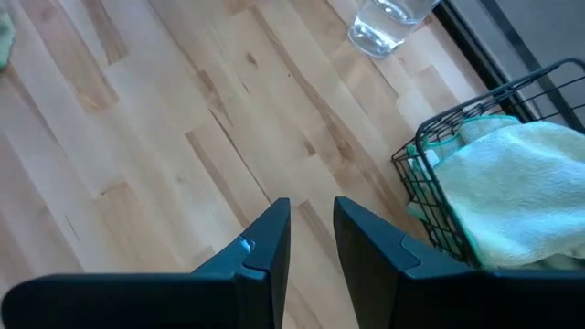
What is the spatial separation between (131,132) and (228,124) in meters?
0.121

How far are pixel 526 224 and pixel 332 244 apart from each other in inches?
7.97

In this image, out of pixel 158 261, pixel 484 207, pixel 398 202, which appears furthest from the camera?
pixel 398 202

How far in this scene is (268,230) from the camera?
0.253 ft

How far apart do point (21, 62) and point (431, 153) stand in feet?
1.732

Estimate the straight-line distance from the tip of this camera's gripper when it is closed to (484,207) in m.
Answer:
0.261

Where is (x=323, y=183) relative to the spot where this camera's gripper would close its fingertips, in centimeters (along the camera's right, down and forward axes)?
(3.1, 0.9, 28.0)

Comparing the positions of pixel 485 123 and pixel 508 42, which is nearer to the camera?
pixel 485 123

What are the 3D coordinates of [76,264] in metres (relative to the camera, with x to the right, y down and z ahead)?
(-0.251, 0.120, 0.343)

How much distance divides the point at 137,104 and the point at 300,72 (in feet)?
0.713

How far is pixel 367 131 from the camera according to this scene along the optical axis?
0.407m

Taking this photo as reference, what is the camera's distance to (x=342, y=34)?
1.396 ft

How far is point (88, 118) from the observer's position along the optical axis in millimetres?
369

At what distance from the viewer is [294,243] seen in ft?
1.228

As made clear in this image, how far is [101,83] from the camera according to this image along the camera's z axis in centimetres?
37.8

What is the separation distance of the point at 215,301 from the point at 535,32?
2021 mm

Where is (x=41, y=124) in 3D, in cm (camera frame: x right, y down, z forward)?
(-30.8, -4.6, 36.2)

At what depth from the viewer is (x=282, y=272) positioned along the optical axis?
7.7 centimetres

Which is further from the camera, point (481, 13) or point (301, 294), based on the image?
point (481, 13)

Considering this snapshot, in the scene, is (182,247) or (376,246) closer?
(376,246)

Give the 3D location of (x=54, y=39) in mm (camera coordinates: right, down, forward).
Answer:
(-307, -158, 380)

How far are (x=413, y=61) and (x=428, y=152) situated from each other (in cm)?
14.9

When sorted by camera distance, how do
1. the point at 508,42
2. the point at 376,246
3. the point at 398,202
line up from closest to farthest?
the point at 376,246 → the point at 398,202 → the point at 508,42

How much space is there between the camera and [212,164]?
1.238 feet

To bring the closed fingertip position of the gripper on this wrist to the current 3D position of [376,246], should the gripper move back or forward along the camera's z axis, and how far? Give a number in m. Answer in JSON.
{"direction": "back", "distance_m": 0.039}

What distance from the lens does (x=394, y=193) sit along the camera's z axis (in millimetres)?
398

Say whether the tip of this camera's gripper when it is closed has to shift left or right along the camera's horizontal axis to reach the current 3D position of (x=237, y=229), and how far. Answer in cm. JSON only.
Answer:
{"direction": "left", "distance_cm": 7.8}
